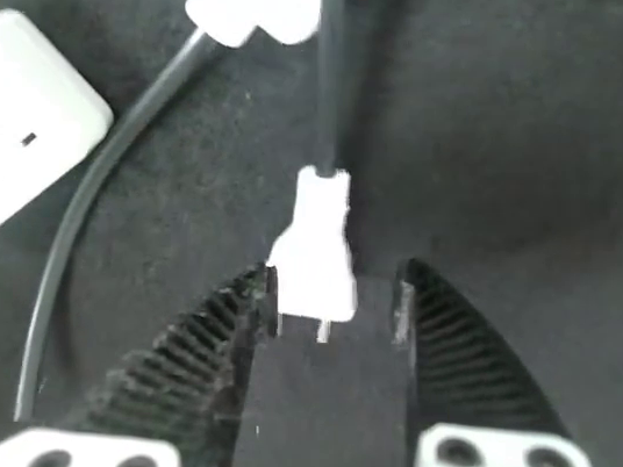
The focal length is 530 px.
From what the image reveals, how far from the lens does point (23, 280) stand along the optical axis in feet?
0.471

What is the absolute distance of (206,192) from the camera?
12.6cm

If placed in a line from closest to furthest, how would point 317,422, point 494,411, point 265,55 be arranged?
point 494,411 < point 265,55 < point 317,422

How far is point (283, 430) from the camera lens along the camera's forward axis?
17.3 centimetres

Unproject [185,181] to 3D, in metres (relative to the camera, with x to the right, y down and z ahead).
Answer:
(-0.030, -0.012, 0.124)

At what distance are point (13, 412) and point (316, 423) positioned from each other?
9.8 centimetres

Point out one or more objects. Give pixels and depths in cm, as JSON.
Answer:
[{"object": "small white plug", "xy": [317, 253], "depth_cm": 12.0}, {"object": "white outlet socket", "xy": [12, 113], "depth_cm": 9.7}]

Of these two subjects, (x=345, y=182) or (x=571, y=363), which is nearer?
(x=345, y=182)

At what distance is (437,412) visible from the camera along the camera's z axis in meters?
0.086

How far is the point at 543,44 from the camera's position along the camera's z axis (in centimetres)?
10.4

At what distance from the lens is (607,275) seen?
0.134 metres

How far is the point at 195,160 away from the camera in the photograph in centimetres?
12.1

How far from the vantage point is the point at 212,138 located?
11.8cm

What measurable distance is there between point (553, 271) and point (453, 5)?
0.071 metres

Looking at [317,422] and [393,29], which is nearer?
[393,29]

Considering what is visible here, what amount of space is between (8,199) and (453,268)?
4.02 inches

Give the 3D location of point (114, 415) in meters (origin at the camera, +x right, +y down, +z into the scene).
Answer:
(-0.031, 0.028, 0.084)
